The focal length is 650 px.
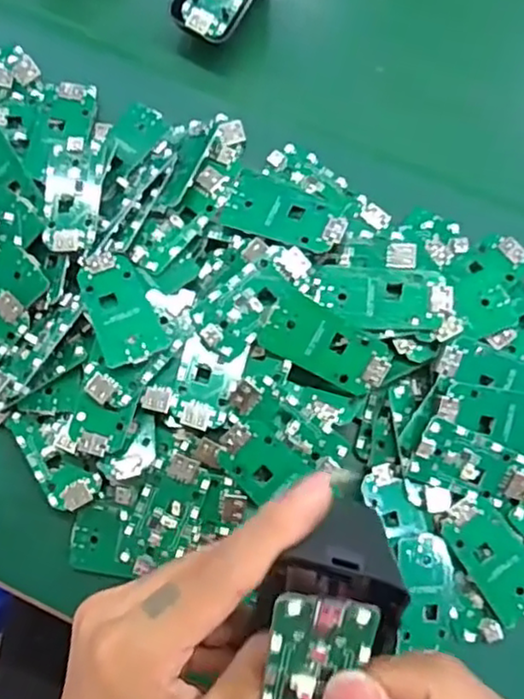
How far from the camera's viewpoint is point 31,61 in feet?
1.280

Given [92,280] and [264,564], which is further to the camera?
[92,280]

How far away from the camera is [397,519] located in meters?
0.323

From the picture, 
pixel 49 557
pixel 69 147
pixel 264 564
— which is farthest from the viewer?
pixel 69 147

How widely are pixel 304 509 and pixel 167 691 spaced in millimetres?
69

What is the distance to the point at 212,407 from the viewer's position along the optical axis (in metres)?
0.320

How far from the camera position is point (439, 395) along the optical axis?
0.324 meters

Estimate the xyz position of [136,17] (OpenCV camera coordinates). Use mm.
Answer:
(-82, -211, 432)

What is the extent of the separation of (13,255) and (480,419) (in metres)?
0.253

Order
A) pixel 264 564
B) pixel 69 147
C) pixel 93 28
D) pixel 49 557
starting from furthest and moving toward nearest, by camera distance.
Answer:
1. pixel 93 28
2. pixel 69 147
3. pixel 49 557
4. pixel 264 564

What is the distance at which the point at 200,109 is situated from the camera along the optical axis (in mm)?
420

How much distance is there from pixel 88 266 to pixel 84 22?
188mm

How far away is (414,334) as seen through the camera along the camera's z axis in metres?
0.332

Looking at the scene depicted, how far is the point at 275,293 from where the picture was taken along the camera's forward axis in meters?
0.334

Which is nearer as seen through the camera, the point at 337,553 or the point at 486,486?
the point at 337,553

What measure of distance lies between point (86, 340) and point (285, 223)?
4.70 inches

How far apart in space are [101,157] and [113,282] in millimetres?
71

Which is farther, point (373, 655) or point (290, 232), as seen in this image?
point (290, 232)

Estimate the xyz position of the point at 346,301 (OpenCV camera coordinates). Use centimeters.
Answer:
(4.1, -2.3, 33.3)

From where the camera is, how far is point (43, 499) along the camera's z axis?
1.057 feet

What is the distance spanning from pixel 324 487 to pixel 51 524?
17.7 cm

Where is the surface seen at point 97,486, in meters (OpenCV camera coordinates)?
(-0.084, 0.070, 0.324)

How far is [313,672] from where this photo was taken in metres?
0.201
